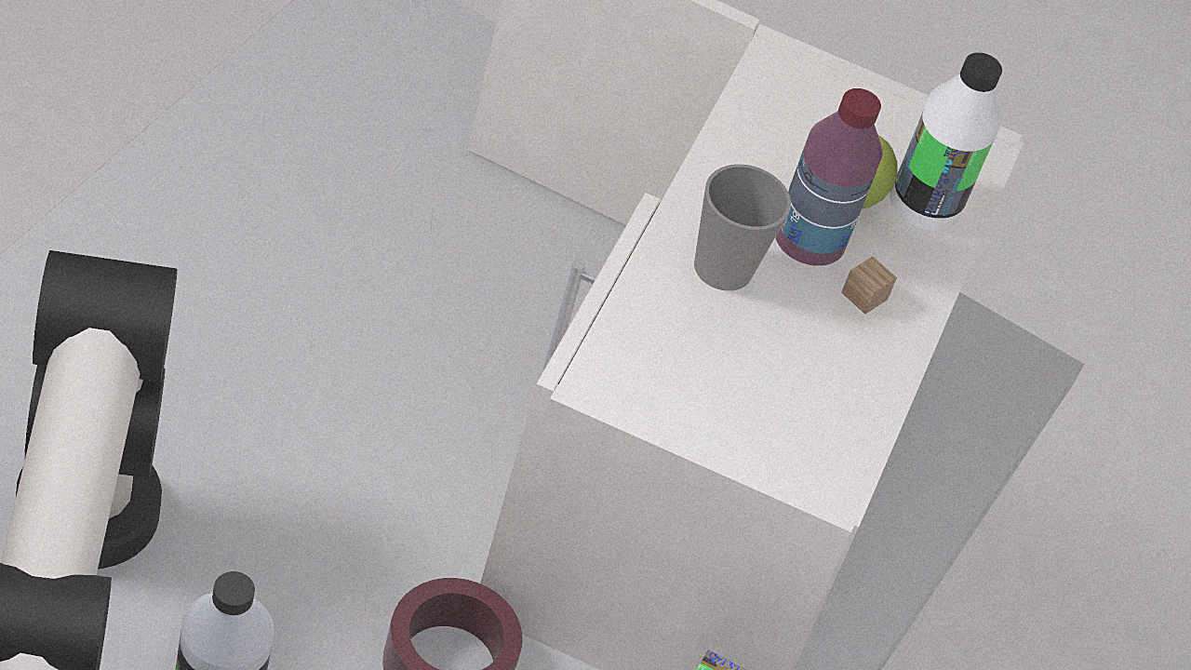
So how far away from us is the block at pixel (868,285) in this picture? Give it in m. about 2.07 meters
What's the distance from my viewpoint to the bottle at pixel (833,180)? Give it in m. about 2.04 meters
Tell me the distance from the camera to pixel (751,555). Give it in m. about 2.00 meters
Which is further off, the cup at pixel (738,224) or pixel (291,371)? pixel (291,371)
Range to pixel (318,367)? Give it in m. about 2.32 meters
What's the spatial distance between the cup at pixel (738,224) and the block at pixel (868,285)? Give it in m. about 0.13 meters
